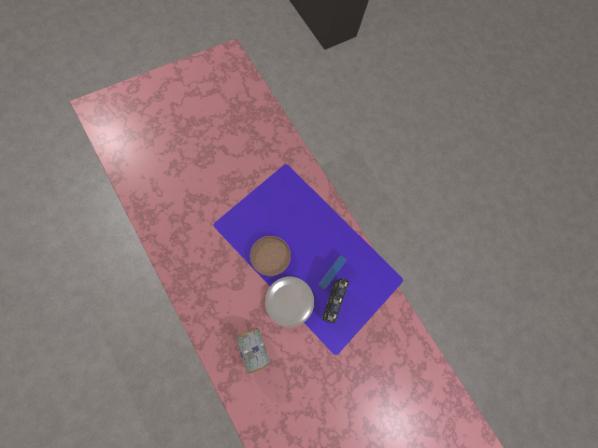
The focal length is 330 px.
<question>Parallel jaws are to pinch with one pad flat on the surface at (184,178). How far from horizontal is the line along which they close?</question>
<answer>90 deg</answer>
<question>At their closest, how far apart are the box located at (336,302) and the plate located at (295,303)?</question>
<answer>3.8 centimeters</answer>
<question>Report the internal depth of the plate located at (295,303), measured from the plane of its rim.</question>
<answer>1.5 centimeters</answer>
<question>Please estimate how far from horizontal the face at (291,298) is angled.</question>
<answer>0 deg</answer>
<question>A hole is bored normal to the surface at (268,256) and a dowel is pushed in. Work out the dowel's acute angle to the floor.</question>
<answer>90 deg</answer>
